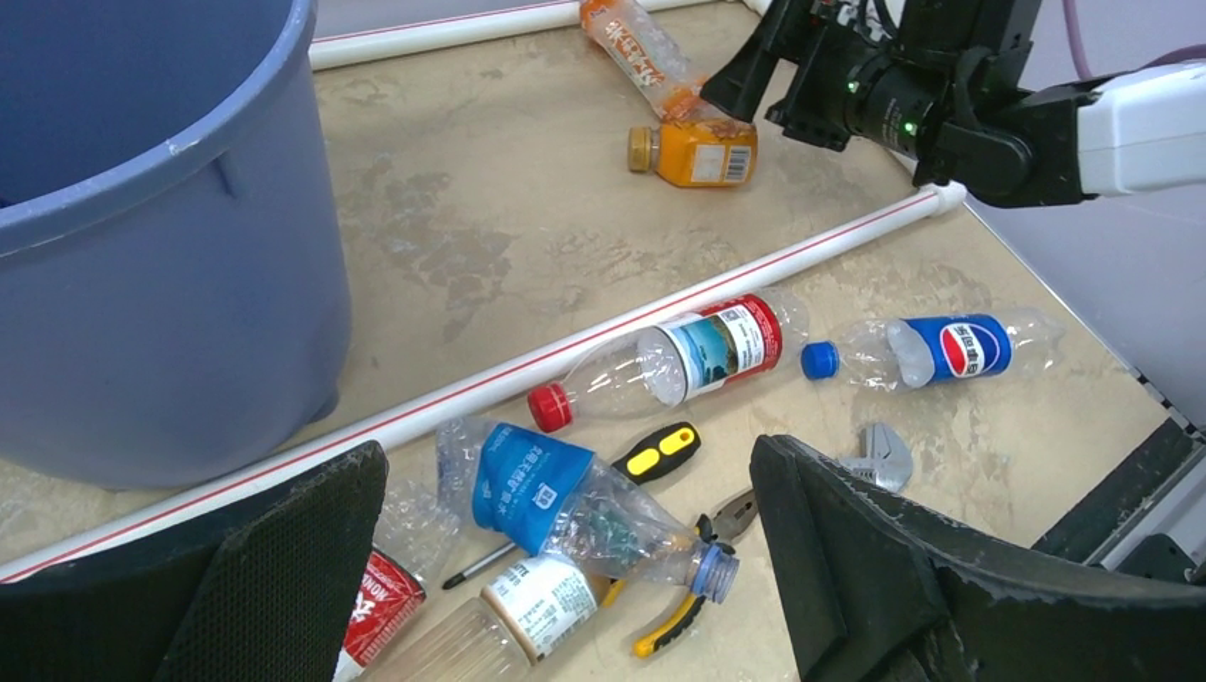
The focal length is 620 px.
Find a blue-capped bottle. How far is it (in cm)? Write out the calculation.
Position in the image: (538, 490)
Edge pixels: (439, 462), (737, 561)
Apparent size = sqrt((737 - 439)^2 + (561 - 462)^2) = 314 px
True size ≈ 19.1 cm
Distance = focal length * true size / apparent size = 620 * 19.1 / 314 = 37.7 cm
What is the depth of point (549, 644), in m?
0.345
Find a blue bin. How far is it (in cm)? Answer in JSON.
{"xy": [178, 306], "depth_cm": 22.4}
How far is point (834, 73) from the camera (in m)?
0.431
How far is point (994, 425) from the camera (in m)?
0.533
